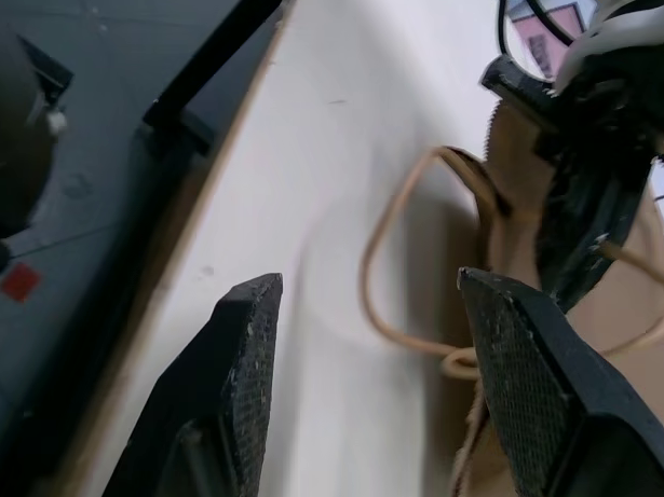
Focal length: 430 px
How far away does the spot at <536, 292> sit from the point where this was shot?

Roughly 81 millimeters from the viewpoint.

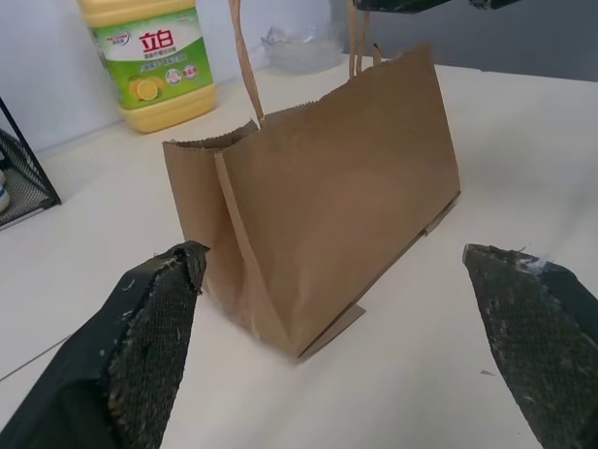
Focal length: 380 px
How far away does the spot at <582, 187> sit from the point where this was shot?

Roughly 323 millimeters from the viewpoint.

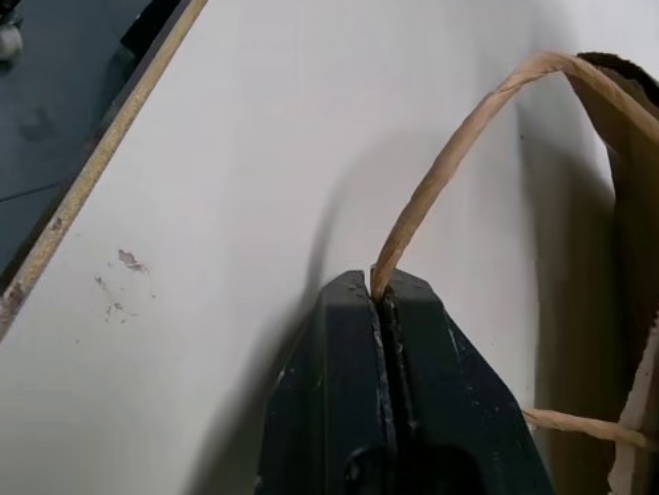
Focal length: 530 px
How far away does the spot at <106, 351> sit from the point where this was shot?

Roughly 72 millimeters from the viewpoint.

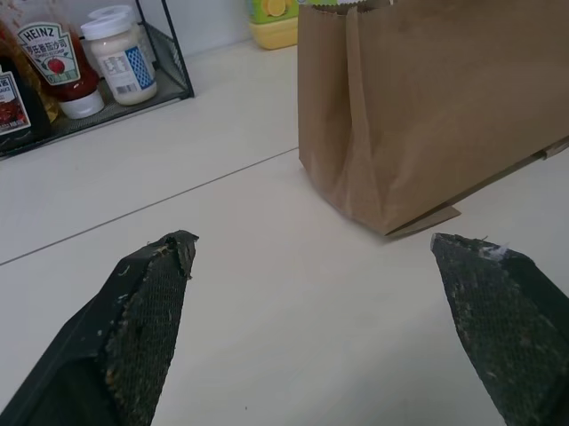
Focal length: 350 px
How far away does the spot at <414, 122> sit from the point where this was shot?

Roughly 202 millimeters from the viewpoint.

